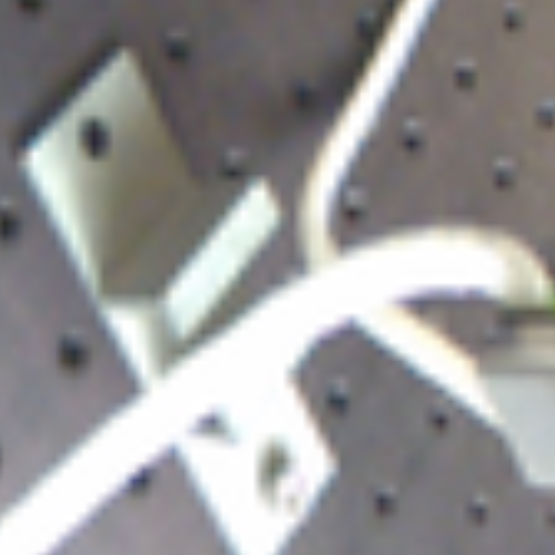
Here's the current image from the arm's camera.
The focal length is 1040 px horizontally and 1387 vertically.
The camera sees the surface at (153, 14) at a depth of 222 millimeters.
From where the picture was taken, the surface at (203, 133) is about 229 millimeters away.
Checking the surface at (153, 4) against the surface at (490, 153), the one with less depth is the surface at (153, 4).
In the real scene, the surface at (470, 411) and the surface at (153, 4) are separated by 119 millimeters, point to point.
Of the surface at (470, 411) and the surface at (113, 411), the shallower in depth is the surface at (113, 411).
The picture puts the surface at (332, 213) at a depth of 249 millimeters.
